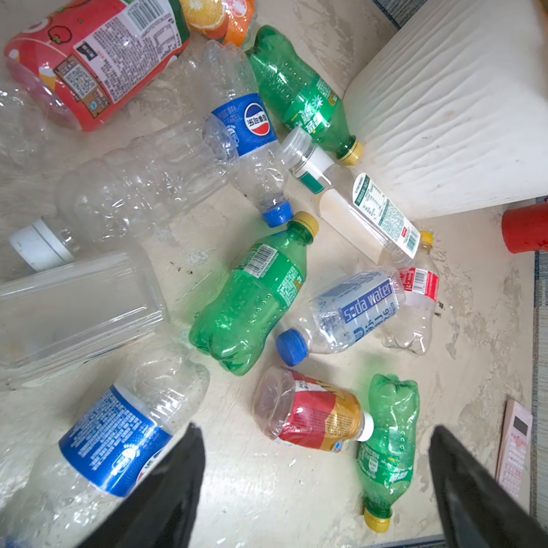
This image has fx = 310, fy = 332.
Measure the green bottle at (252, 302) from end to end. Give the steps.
Real span ~ 15.7 cm
Endpoints: (213, 357), (313, 217)
Apparent span = sqrt((313 - 213)**2 + (357 - 217)**2) = 172 px
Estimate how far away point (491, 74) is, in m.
0.249
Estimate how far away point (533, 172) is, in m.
0.279
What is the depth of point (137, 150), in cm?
22.0
